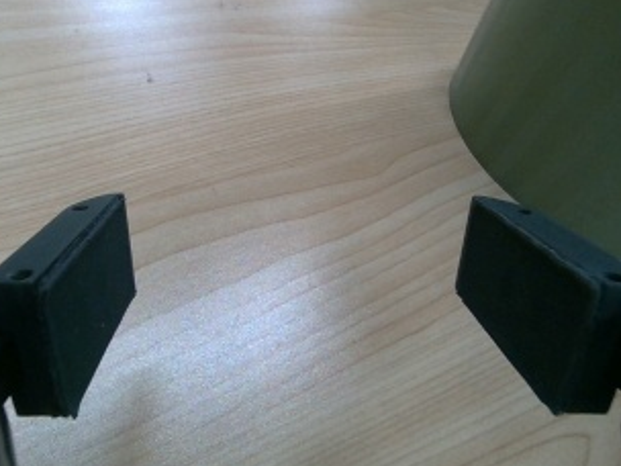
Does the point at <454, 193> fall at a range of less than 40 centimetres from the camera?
Yes
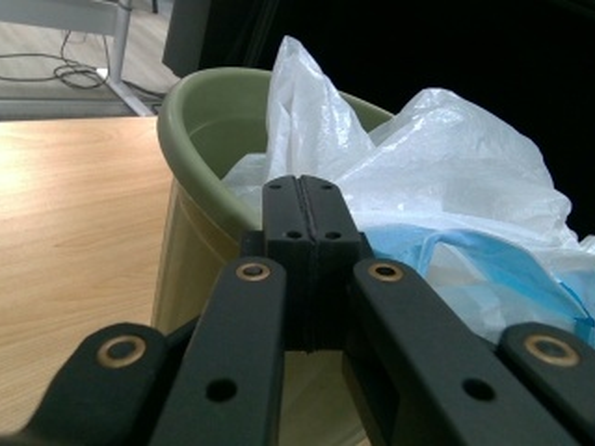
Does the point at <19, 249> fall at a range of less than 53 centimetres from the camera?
Yes
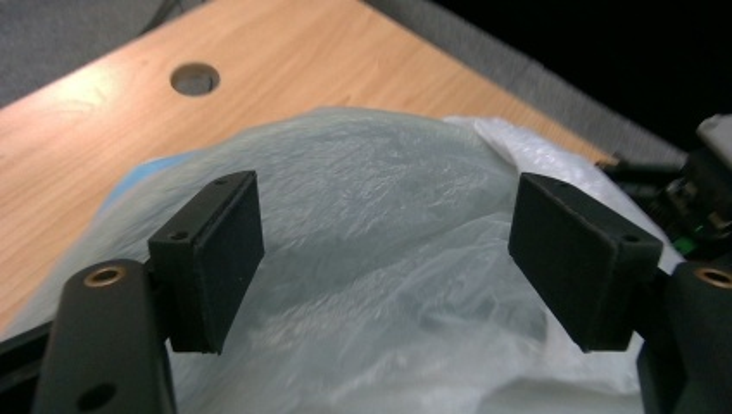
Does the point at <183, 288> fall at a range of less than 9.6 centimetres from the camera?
Yes
